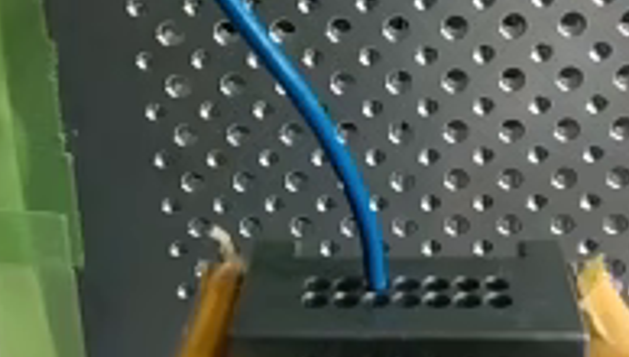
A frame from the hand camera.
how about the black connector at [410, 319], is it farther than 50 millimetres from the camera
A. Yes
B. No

A

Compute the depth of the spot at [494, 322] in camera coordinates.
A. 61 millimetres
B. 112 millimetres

B

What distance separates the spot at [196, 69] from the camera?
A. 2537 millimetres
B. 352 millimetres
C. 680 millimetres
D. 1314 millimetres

B

